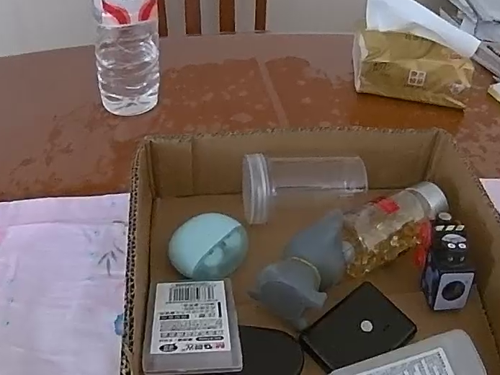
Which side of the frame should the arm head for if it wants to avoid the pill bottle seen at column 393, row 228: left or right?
Left
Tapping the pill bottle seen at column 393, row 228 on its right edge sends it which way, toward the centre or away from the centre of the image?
Toward the centre
